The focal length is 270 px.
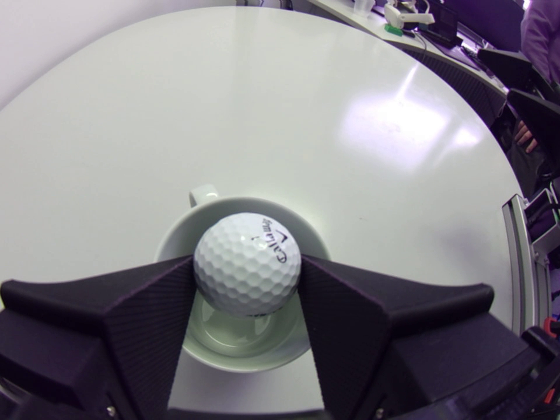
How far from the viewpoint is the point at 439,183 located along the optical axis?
12.61 inches

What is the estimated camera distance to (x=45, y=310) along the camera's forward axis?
4.1 centimetres

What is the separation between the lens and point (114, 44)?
1.255ft

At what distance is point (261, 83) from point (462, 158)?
0.357 meters

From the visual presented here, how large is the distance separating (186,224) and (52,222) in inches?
7.46

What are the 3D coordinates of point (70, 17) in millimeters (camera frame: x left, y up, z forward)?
(412, 389, 299)

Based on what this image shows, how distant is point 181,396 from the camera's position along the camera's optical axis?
0.148 metres

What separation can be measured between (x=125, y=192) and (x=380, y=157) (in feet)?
0.978

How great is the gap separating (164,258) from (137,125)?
234mm

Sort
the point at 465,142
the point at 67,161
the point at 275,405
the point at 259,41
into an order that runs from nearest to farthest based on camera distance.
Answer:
the point at 275,405
the point at 67,161
the point at 465,142
the point at 259,41

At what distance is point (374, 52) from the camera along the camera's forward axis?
0.543 meters

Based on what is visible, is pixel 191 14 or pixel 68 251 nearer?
pixel 68 251

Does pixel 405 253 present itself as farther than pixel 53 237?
Yes

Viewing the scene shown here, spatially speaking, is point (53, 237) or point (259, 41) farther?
point (259, 41)

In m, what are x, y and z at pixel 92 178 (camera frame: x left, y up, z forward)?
(0.193, 0.030, 0.224)

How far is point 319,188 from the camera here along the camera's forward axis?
0.897ft

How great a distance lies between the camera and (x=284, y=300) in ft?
0.387

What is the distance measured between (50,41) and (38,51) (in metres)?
0.036

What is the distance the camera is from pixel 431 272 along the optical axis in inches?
9.62

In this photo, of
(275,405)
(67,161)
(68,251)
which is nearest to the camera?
(275,405)

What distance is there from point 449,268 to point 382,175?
138 millimetres

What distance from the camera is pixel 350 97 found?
1.266ft

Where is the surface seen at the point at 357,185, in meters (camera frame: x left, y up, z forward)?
(-0.087, 0.026, 0.286)
